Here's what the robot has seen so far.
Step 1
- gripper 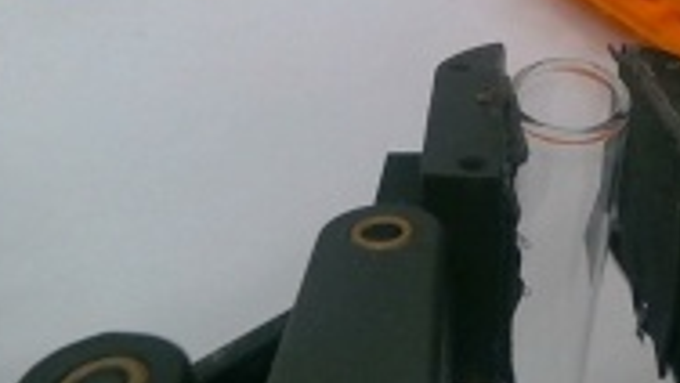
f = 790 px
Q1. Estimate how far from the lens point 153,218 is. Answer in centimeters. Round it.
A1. 28cm.

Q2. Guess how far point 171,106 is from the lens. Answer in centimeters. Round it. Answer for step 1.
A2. 31cm.

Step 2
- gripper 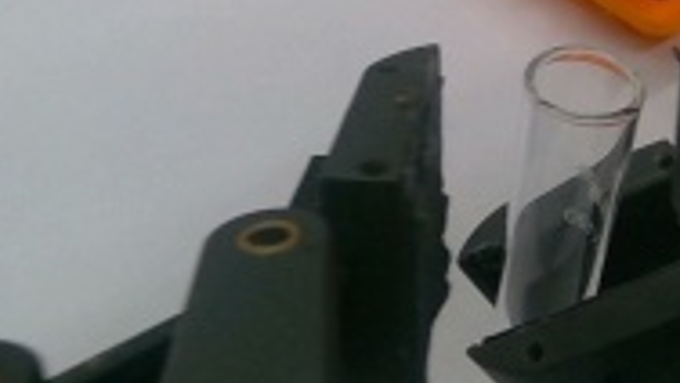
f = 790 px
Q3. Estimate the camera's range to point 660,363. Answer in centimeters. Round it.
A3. 10cm.

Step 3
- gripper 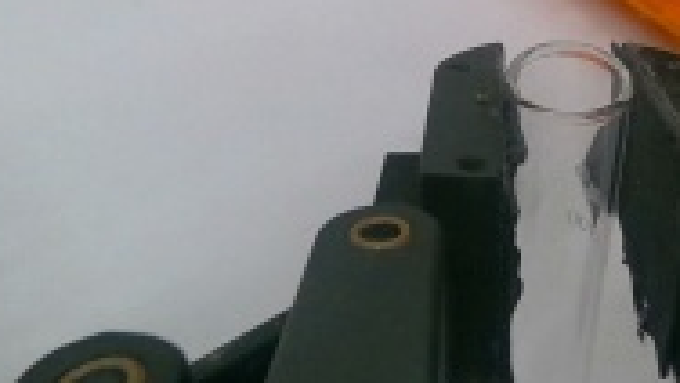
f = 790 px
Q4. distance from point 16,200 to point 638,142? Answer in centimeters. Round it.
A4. 22cm.

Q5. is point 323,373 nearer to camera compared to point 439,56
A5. Yep.

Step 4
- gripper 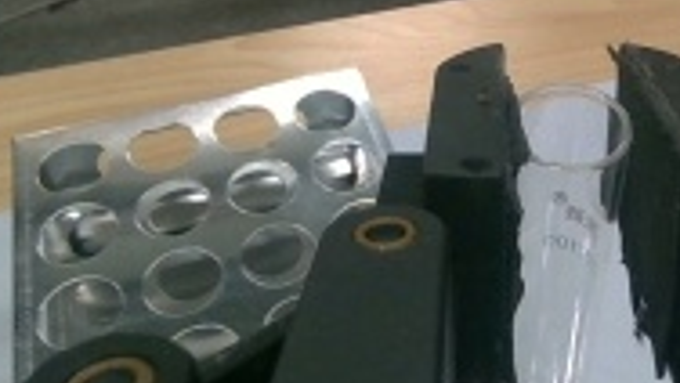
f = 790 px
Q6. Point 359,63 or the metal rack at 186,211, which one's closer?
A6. The metal rack at 186,211.

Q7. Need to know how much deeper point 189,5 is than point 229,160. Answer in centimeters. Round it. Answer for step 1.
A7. 7cm.

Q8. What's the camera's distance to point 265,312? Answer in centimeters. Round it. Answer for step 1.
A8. 25cm.

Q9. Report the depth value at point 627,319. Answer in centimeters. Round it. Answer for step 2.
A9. 10cm.

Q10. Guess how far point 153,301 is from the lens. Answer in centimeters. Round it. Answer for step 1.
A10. 25cm.

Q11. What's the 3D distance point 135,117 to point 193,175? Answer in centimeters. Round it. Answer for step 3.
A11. 4cm.

